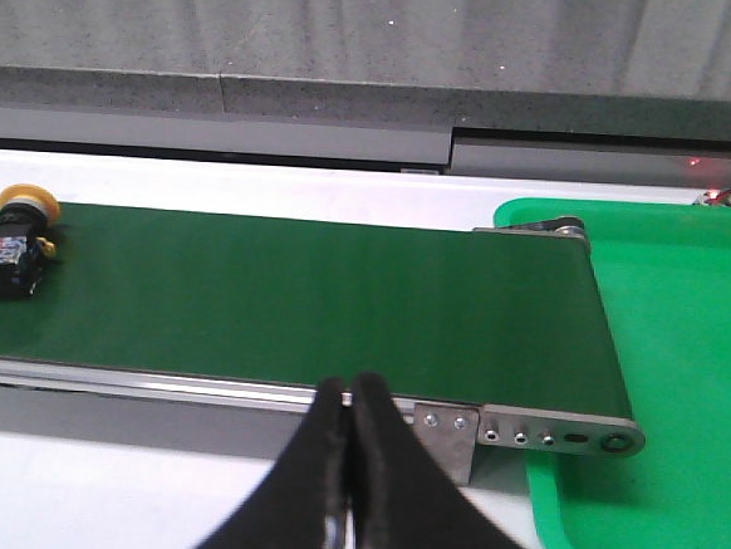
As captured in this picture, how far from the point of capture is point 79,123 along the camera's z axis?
615mm

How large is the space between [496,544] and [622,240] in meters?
0.511

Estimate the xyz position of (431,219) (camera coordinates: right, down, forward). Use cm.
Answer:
(6.0, -5.1, 56.6)

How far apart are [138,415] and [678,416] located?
0.337m

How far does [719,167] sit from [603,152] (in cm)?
10.7

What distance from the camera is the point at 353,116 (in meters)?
0.580

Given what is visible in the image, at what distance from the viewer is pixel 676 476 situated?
368mm

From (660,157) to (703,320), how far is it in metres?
0.196

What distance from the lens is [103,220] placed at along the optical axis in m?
0.443

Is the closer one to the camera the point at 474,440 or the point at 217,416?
the point at 474,440

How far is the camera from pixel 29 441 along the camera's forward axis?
0.385 m

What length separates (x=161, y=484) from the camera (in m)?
0.365

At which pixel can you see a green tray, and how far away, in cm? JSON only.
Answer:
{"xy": [680, 371], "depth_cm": 42.9}

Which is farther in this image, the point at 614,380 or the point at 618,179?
the point at 618,179

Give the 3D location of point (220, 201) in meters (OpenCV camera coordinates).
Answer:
(-0.137, -0.069, 0.581)

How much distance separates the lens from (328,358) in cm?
34.8

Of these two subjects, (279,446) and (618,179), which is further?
(618,179)

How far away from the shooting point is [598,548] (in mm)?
335
